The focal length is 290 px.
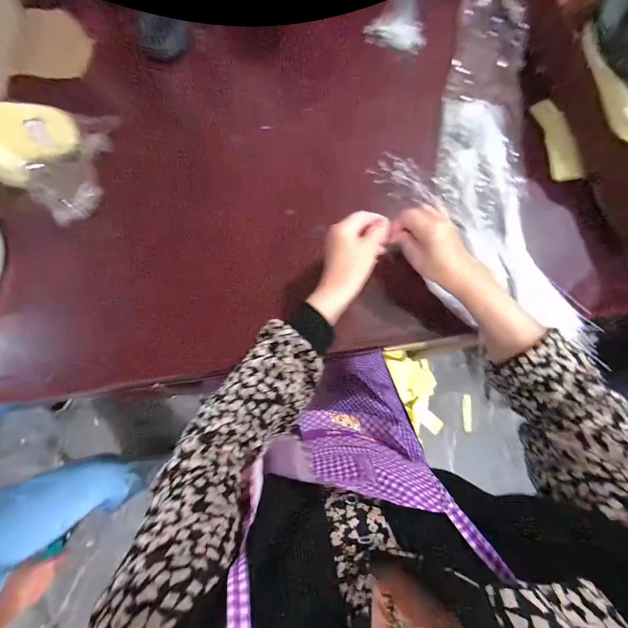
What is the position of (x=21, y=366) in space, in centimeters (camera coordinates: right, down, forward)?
(-74.1, 13.4, 74.1)

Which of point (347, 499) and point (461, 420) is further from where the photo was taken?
point (461, 420)

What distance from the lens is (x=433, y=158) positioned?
0.502m

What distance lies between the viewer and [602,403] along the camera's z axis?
0.295 m

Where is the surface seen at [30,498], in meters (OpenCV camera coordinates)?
(-0.660, 0.428, 0.680)

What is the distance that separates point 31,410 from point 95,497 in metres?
0.522

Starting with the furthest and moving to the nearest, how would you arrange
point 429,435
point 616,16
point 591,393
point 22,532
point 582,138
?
point 429,435 > point 22,532 > point 582,138 > point 616,16 > point 591,393

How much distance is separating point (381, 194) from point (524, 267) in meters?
0.242

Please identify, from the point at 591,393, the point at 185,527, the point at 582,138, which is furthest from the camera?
the point at 582,138

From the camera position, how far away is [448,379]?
1.155 meters

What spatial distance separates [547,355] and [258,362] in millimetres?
317

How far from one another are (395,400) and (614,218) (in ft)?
1.511

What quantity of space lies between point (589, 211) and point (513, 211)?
0.137m

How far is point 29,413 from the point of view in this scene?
1.050 m

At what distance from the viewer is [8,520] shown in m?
0.626

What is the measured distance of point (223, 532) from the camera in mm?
215

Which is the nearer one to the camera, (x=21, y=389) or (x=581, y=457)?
(x=581, y=457)

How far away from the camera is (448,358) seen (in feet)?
3.788

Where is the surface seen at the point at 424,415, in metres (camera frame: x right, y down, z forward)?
(0.432, 0.397, 1.148)

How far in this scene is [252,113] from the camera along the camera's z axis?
710 mm

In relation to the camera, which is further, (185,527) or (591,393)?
(591,393)

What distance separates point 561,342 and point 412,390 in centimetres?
89.6

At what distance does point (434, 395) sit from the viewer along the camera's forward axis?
1.167 m
